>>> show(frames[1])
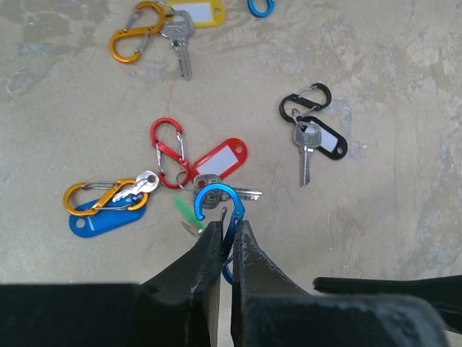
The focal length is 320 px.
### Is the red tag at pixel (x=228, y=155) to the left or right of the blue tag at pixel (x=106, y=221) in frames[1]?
right

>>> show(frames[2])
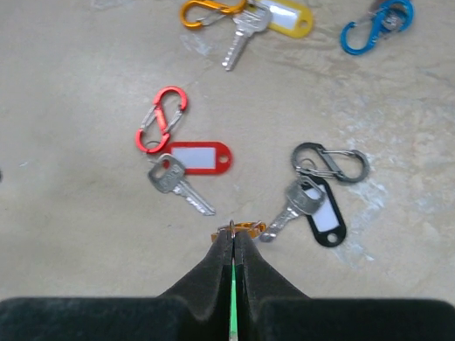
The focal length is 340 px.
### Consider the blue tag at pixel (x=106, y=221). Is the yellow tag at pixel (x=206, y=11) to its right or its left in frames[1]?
right

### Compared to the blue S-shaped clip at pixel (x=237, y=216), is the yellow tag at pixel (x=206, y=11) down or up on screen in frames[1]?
up

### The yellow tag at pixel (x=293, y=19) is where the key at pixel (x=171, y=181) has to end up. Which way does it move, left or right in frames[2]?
right

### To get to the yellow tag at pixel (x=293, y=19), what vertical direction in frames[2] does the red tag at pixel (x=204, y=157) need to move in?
up

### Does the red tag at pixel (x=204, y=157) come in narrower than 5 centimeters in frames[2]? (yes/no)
yes

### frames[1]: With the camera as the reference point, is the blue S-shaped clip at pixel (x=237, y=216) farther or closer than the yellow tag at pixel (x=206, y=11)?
closer

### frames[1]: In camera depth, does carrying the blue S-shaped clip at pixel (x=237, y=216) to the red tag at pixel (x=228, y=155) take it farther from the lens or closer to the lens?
farther

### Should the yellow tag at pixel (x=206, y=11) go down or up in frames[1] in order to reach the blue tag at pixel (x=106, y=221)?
down

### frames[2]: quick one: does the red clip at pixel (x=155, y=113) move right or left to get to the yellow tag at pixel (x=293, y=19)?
right

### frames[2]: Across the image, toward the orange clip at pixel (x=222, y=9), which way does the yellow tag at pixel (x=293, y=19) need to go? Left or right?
left

